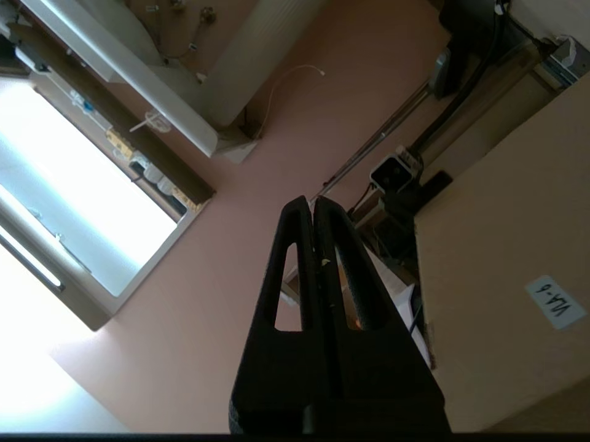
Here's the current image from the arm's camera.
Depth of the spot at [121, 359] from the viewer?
The depth is 175.4cm.

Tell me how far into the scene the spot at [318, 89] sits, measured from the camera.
Somewhere near 134.5cm.

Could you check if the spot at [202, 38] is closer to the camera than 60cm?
no

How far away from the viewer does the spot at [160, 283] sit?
Estimated at 164.4cm.

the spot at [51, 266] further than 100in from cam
no

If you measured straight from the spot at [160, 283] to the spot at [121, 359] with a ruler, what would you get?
Around 43.9cm, point to point.

